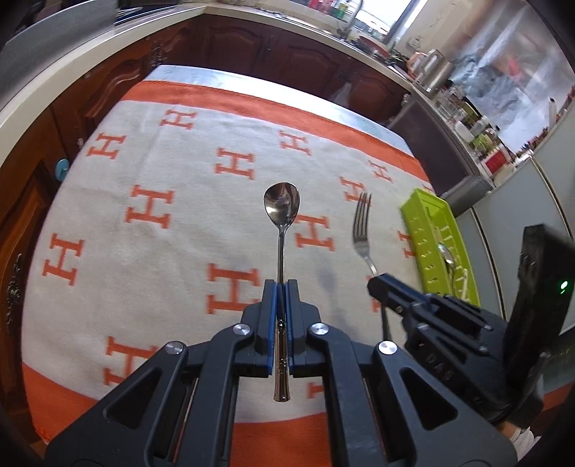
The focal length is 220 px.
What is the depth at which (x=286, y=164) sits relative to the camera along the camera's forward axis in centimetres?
28.1

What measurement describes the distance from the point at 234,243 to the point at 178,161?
116 millimetres

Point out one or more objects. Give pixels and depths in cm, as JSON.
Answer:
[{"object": "spoon", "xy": [281, 208], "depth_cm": 15.0}, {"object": "blanket", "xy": [144, 269], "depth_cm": 15.9}]

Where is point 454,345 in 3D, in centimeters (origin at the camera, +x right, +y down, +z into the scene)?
(9.7, 6.6, 8.1)

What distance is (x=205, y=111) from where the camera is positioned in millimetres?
283

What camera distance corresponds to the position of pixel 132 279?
150 mm

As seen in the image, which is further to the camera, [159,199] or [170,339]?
[159,199]

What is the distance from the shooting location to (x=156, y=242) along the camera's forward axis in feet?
0.571

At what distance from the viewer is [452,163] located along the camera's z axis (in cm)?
66.7

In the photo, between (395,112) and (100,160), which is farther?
(395,112)

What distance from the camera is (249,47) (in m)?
0.718

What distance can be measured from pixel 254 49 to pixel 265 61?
0.266ft

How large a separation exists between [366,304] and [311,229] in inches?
4.11

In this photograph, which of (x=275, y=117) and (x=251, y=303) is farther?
(x=275, y=117)

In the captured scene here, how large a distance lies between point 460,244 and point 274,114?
0.401 meters

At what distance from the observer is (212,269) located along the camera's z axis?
0.600 feet

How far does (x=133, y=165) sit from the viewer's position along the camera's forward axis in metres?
0.200

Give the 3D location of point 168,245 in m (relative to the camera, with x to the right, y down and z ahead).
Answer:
(-0.099, 0.017, 0.177)
